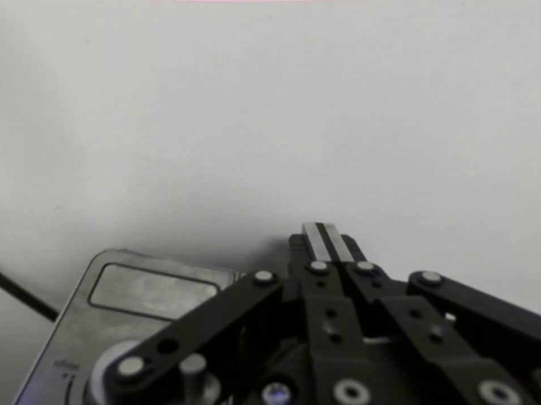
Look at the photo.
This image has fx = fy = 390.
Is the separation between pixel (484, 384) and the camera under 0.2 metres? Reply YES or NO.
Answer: YES
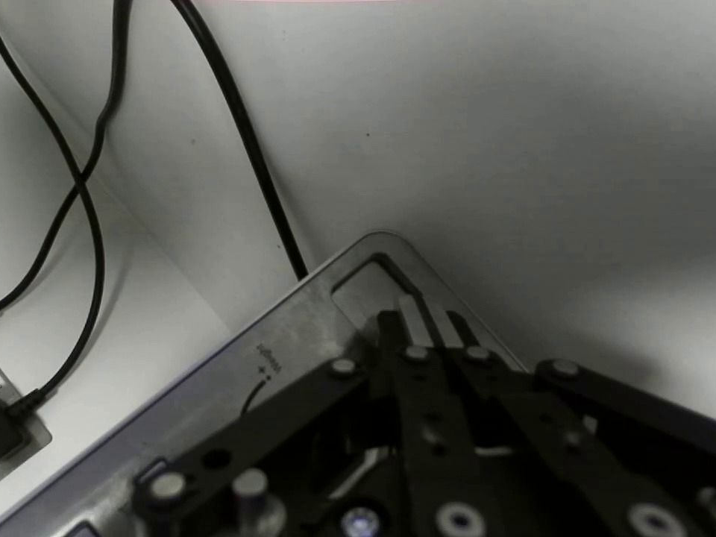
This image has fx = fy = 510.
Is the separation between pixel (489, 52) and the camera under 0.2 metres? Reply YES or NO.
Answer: YES
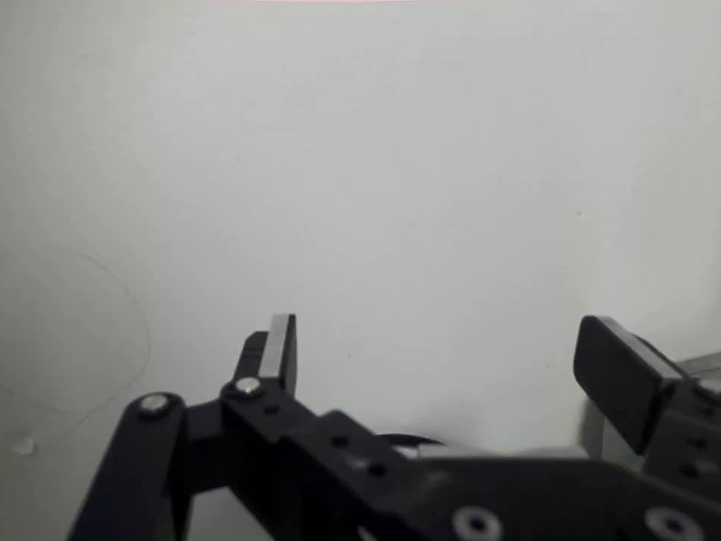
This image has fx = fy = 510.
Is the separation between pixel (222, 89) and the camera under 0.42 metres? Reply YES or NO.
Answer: YES
